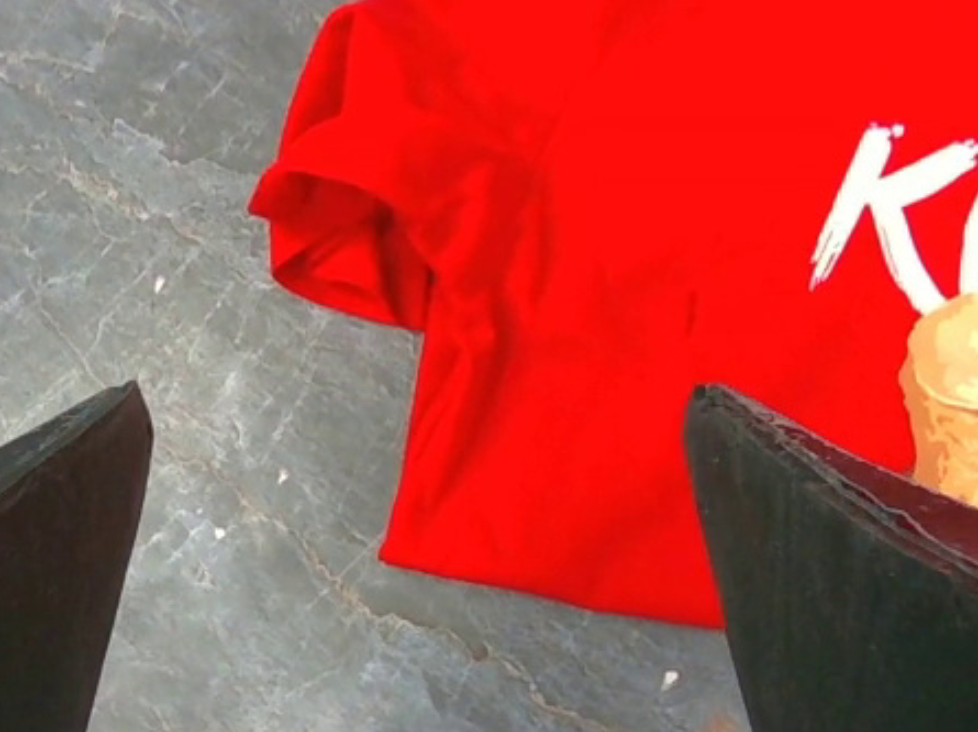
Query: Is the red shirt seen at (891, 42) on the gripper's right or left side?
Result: That's right.
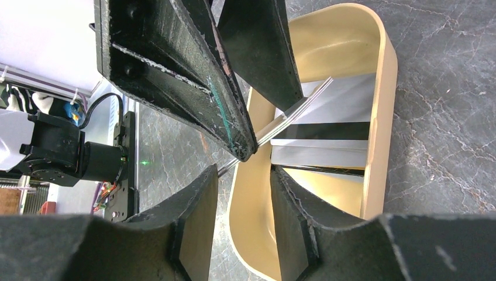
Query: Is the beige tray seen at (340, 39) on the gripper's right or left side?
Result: That's right.
